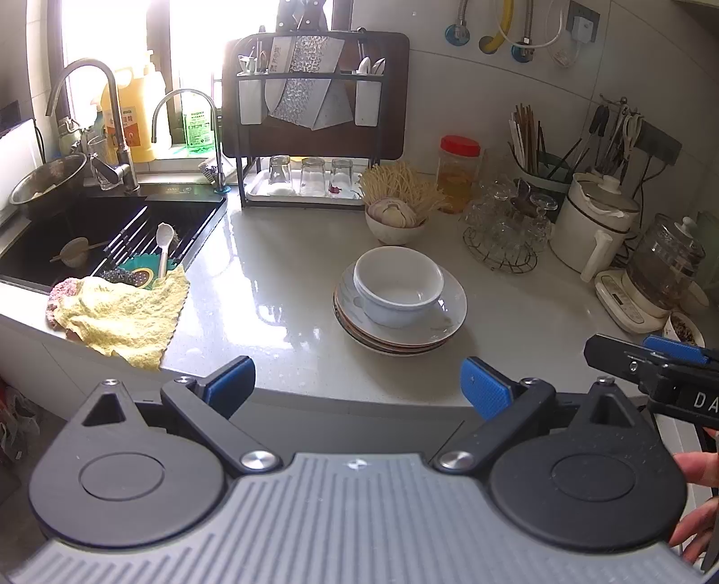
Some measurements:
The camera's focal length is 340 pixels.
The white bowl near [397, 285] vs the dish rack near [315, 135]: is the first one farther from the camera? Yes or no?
no
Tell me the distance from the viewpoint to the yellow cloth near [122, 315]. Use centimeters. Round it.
43 centimeters
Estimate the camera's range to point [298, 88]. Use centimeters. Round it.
54 centimeters
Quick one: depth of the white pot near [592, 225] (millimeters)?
560 millimeters
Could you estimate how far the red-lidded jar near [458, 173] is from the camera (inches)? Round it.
28 inches
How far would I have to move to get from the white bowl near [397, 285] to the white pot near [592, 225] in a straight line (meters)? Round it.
0.44 meters
